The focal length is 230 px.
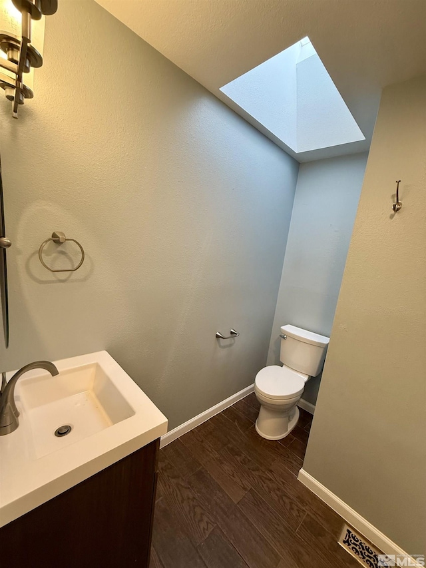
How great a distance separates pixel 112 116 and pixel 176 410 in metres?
1.84

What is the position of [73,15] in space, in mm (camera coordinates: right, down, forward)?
(-542, -1042, 896)

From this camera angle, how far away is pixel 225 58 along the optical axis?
112 cm

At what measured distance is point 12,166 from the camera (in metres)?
0.86

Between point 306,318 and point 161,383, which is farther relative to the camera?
point 306,318

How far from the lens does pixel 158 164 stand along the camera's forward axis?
124 centimetres

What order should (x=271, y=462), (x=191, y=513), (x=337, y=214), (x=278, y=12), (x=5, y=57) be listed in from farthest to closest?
(x=337, y=214) > (x=271, y=462) > (x=191, y=513) > (x=278, y=12) > (x=5, y=57)

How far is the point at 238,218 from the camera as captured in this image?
1728mm

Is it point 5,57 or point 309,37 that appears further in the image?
point 309,37

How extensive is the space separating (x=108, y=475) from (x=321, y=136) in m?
2.35

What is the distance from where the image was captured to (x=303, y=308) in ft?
7.27

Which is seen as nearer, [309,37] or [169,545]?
[309,37]

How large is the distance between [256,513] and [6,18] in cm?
233

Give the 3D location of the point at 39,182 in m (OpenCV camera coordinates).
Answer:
(-0.70, -0.41, 0.92)

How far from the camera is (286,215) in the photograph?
2195 millimetres

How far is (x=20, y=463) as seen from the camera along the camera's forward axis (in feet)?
2.03

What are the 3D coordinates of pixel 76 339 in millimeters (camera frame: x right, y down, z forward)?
(-666, 270, 1128)

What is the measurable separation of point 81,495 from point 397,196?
1.69m

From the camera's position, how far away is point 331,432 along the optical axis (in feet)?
4.60

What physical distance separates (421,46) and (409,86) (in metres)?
0.19

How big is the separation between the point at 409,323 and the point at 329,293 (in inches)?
36.8

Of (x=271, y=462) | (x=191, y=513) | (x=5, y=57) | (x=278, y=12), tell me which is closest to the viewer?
(x=5, y=57)

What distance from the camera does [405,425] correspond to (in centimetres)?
114
